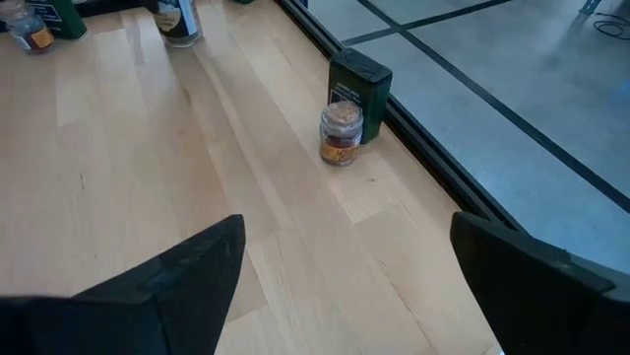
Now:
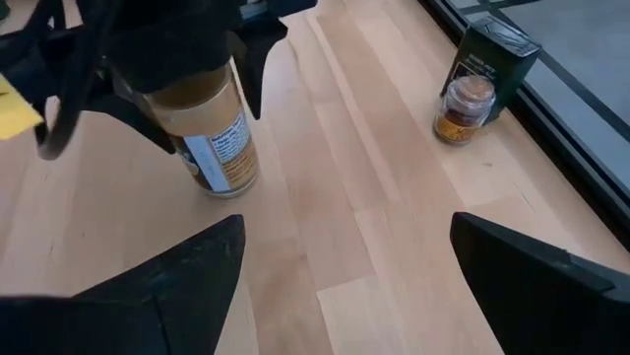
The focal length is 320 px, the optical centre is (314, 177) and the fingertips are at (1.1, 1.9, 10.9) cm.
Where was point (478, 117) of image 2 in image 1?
[353, 138]
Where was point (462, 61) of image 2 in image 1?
[333, 89]
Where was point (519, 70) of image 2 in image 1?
[377, 93]
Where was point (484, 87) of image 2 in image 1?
[351, 111]
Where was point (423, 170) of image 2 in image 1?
[313, 194]
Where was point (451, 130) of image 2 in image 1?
[332, 153]
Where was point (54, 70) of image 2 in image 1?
out of view
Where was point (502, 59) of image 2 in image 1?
[361, 85]
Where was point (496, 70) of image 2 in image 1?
[360, 95]
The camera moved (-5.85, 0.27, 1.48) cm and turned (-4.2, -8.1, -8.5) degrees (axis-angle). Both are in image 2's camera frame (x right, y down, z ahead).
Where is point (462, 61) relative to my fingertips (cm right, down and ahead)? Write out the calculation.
In image 1: (333, 89)
Lens distortion: small
With the camera's turn undone = (333, 89) rotated by (4.2, 8.1, 8.5) degrees = (395, 68)
Disparity in x = 395 - 462 = -67 px
Pixels from centre = 395 - 314 = 81 px
Depth = (focal length * move right - pixels from centre * move ahead) / disparity = (320 * (-5.85) - 81 * 1.48) / (-67) = (-1872 - 119.88) / (-67) = -1991.88 / (-67) = 29.7 cm
Right of the camera ~ 13.9 cm
Down from the camera ~ -10.8 cm
Offset = (right, down, depth) - fingertips = (13.9, -10.8, 29.7) - (1.1, 1.9, 10.9) = (12.8, -12.7, 18.8) cm
Between the fingers? no
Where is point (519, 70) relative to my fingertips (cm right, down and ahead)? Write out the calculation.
In image 1: (377, 93)
Lens distortion: small
With the camera's turn undone = (377, 93) rotated by (4.2, 8.1, 8.5) degrees = (442, 78)
Disparity in x = 442 - 519 = -77 px
Pixels from centre = 442 - 314 = 128 px
Depth = (focal length * move right - pixels from centre * move ahead) / disparity = (320 * (-5.85) - 128 * 1.48) / (-77) = (-1872 - 189.44) / (-77) = -2061.44 / (-77) = 26.8 cm
Right of the camera ~ 17.4 cm
Down from the camera ~ -9.1 cm
Offset = (right, down, depth) - fingertips = (17.4, -9.1, 26.8) - (1.1, 1.9, 10.9) = (16.3, -11.0, 15.9) cm
Between the fingers? no
